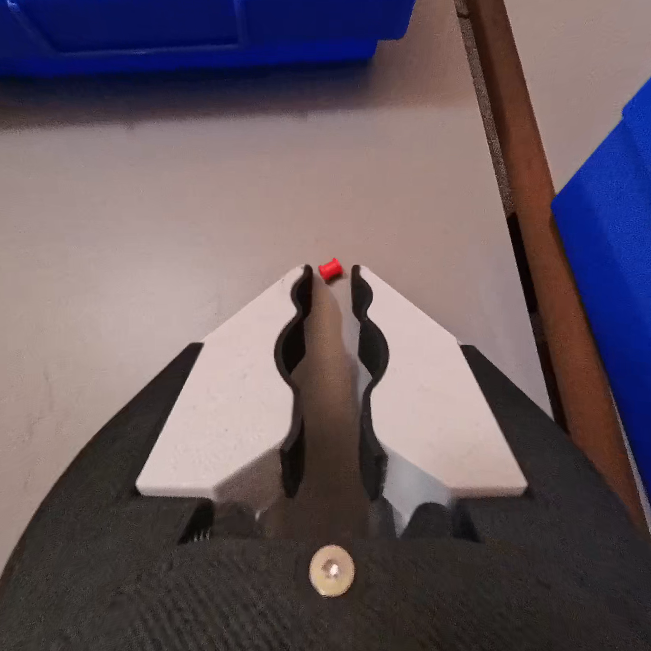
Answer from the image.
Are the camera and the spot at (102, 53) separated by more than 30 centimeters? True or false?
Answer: false
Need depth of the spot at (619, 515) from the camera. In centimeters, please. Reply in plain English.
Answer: The estimated depth of the spot at (619, 515) from the camera is 6.1 centimeters.
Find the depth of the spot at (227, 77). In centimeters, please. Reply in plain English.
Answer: The camera is separated from the spot at (227, 77) by 17.5 centimeters.
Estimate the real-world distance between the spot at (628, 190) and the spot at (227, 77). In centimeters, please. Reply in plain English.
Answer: As the crow flies, the spot at (628, 190) to the spot at (227, 77) is 17.1 centimeters.
